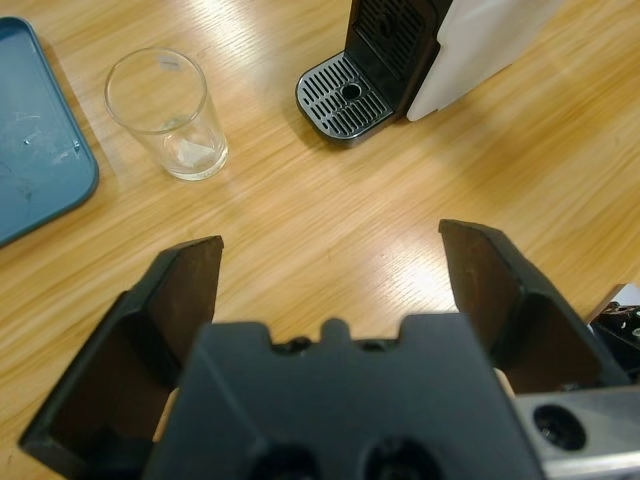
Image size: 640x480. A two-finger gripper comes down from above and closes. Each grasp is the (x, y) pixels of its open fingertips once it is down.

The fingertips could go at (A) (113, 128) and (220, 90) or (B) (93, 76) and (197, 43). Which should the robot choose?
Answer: A

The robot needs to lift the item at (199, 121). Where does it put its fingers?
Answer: [[117, 140], [221, 90]]

